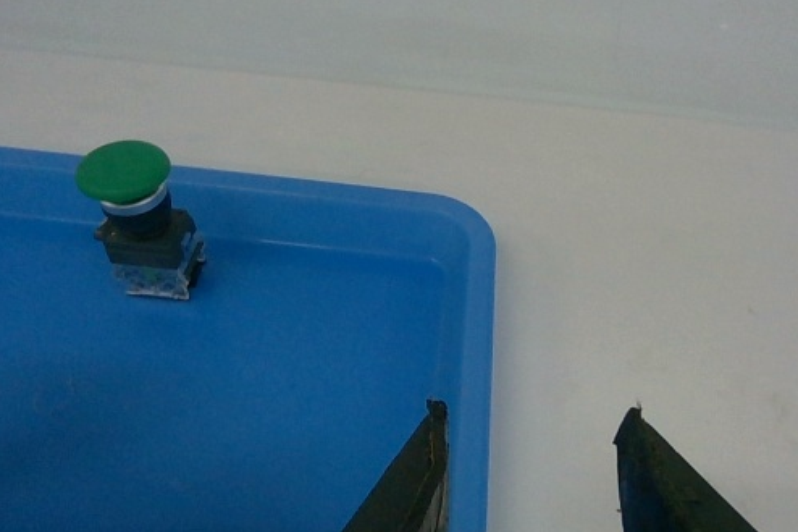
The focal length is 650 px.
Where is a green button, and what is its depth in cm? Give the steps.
Pixel: (118, 173)
Edges: (76, 172), (168, 172)
Apparent size = 168 - 76 = 92 px
Actual size ≈ 3.7 cm
Distance from the camera = focal length × actual size / apparent size = 650 × 3.7 / 92 = 26.1 cm
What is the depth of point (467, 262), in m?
0.324
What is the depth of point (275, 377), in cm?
29.9
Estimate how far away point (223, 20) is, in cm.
47.0
